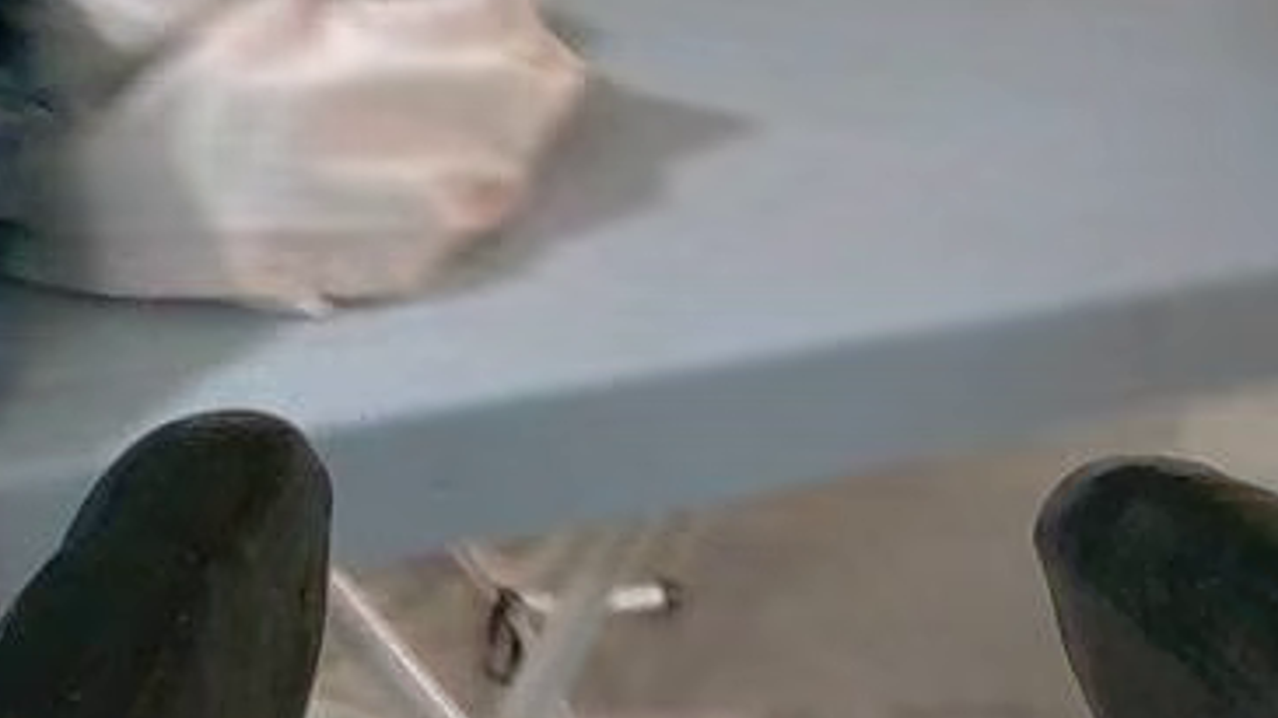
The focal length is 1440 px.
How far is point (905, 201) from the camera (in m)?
0.427
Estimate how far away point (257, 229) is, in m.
0.345
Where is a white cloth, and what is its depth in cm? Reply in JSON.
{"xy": [313, 71], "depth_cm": 35.8}
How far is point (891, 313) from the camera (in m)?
0.370
